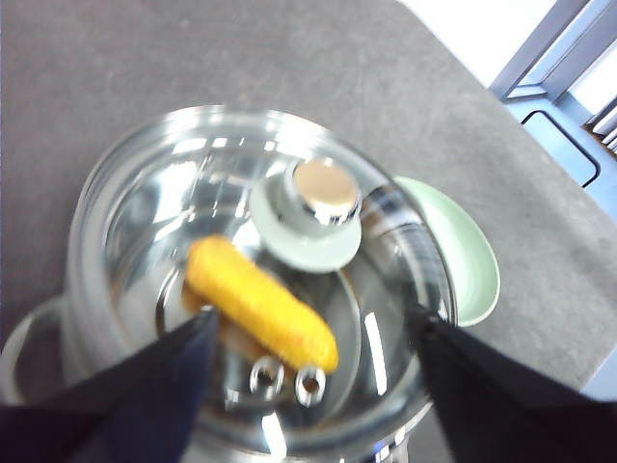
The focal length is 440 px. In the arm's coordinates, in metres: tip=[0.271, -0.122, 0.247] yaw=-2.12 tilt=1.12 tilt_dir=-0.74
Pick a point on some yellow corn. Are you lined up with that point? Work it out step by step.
Yellow corn: pixel (261, 304)
Spot straight below the gripper: (239, 428)
Gap right in the picture ≈ 0.011 m
Gap up in the picture ≈ 0.087 m
Picture right, in the arm's axes = (cos(yaw), sin(yaw)) = (cos(-2.12), sin(-2.12)) = (-0.522, -0.853)
Picture up, in the arm's axes = (-sin(yaw), cos(yaw)) = (0.853, -0.522)
Move = gap right × picture right + gap up × picture up = 0.011 × (-0.522, -0.853) + 0.087 × (0.853, -0.522) = (0.068, -0.055) m
Goal = tip + move = (0.271, -0.122) + (0.068, -0.055) = (0.339, -0.177) m
Length of the move = √(0.068² + (-0.055)²) = 0.087 m
Lined up (within 0.02 m)? 0.087 ≥ 0.02, so no
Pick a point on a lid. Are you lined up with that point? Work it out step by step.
Lid: pixel (184, 184)
Spot straight below the gripper: (239, 428)
Gap right in the picture ≈ -0.054 m
Gap up in the picture ≈ 0.161 m
Picture right, in the arm's axes = (cos(yaw), sin(yaw)) = (cos(-2.12), sin(-2.12)) = (-0.522, -0.853)
Picture up, in the arm's axes = (-sin(yaw), cos(yaw)) = (0.853, -0.522)
Move = gap right × picture right + gap up × picture up = -0.054 × (-0.522, -0.853) + 0.161 × (0.853, -0.522) = (0.166, -0.038) m
Goal = tip + move = (0.271, -0.122) + (0.166, -0.038) = (0.437, -0.160) m
Length of the move = √(0.166² + (-0.038)²) = 0.170 m
Lined up (within 0.02 m)? 0.170 ≥ 0.02, so no
